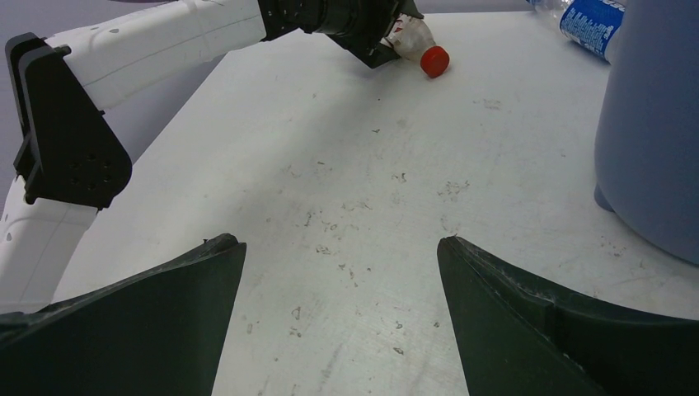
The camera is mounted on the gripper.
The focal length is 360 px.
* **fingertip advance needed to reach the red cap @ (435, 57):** 406 mm
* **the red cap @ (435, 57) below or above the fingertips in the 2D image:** Above
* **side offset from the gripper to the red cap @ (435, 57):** Right: 133 mm
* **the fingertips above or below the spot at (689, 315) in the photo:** Above
